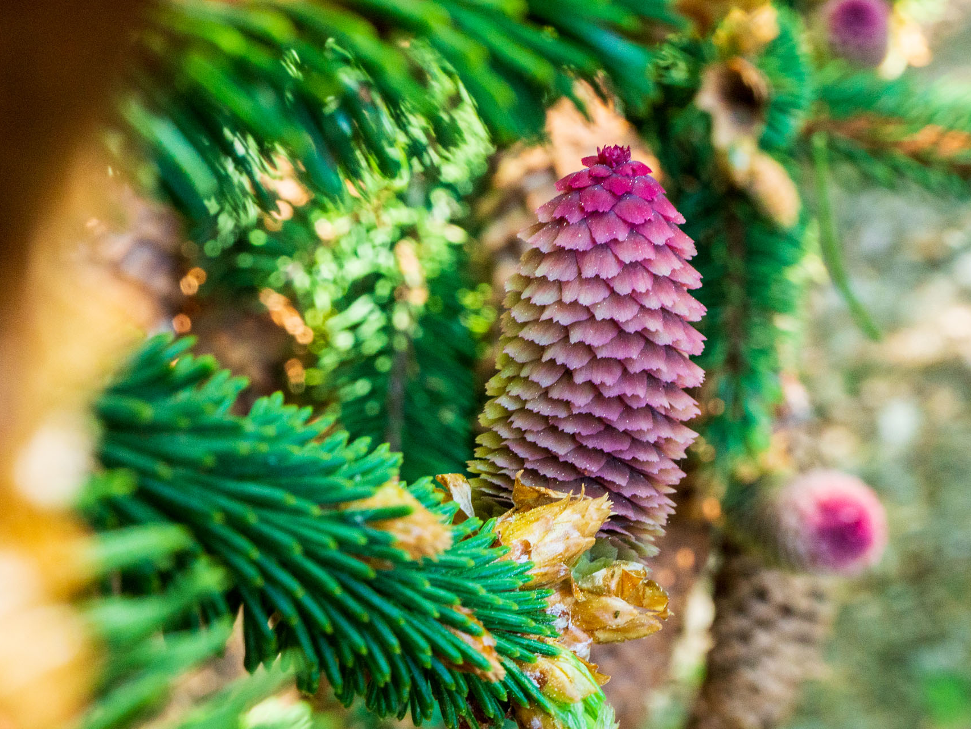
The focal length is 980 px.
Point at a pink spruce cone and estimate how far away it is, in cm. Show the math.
Pixel: (599, 350)
Edge pixels: (605, 530), (615, 147)
Span in pixels = sqrt((615 - 605)**2 + (530 - 147)**2) = 383 px
Real span ~ 4.8 cm
Distance from the camera = focal length * real span / span in pixels = 980 * 4.8 / 383 = 12.3 cm
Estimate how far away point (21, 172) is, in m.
0.068
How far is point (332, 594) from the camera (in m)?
0.108
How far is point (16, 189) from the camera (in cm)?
6.8
